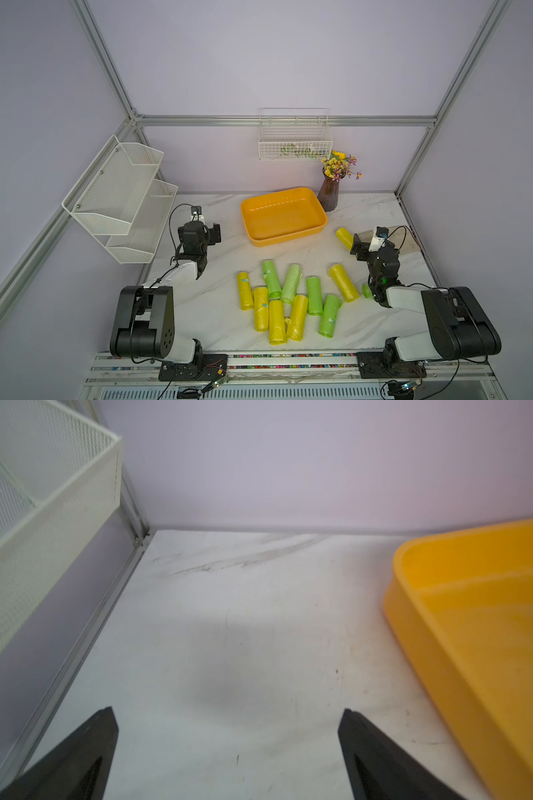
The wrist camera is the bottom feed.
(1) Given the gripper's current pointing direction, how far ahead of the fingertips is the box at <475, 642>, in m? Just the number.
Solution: 0.129
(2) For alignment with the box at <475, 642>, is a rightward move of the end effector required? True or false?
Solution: True
